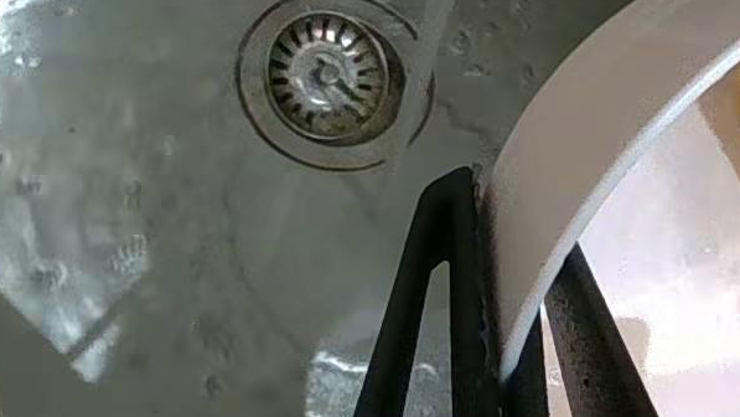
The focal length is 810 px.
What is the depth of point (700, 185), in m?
0.164
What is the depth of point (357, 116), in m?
0.488
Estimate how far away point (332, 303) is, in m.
0.452
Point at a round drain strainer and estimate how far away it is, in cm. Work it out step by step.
Location: (325, 61)
Endpoints: (267, 76), (388, 76)
Span in pixels = 388 - 267 = 121 px
Real span ≈ 7.4 cm
Distance from the camera = focal length · real span / span in pixels = 810 · 7.4 / 121 = 49.5 cm
